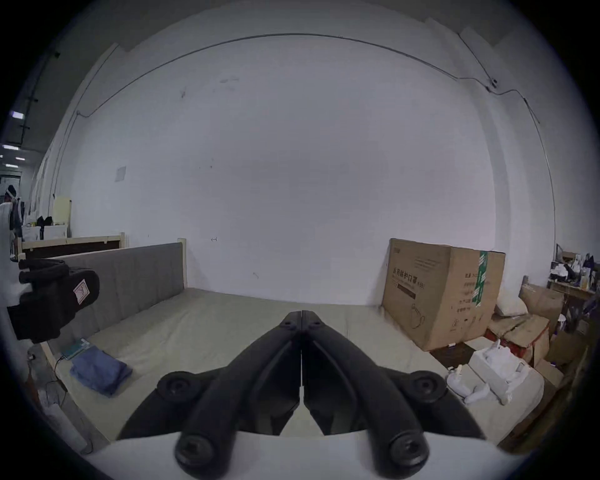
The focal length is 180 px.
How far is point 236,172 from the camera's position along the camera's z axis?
3.804 feet

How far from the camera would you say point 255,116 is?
1.130 meters

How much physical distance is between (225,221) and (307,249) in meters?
0.613

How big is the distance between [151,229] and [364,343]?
1771mm

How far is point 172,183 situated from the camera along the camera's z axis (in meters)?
1.170

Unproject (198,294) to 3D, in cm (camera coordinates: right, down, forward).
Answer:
(-71.9, 38.7, 109.7)

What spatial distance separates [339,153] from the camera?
113.2cm

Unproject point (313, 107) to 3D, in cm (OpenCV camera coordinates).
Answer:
(10.7, -101.7, 111.5)

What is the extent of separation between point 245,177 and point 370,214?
2.970 feet

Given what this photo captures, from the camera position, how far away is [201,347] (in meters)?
0.562

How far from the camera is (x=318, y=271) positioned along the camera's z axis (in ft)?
3.887

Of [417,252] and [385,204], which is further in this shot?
[385,204]

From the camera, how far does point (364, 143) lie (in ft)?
3.666

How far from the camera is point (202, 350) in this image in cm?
54.9

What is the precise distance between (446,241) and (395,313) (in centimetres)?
77.3

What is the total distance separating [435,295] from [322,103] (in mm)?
1464

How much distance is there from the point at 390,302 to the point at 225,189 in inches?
54.26

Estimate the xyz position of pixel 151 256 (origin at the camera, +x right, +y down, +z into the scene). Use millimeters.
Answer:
(-887, 96, 819)

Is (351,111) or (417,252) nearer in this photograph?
(417,252)

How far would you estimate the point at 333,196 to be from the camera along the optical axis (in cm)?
115.4
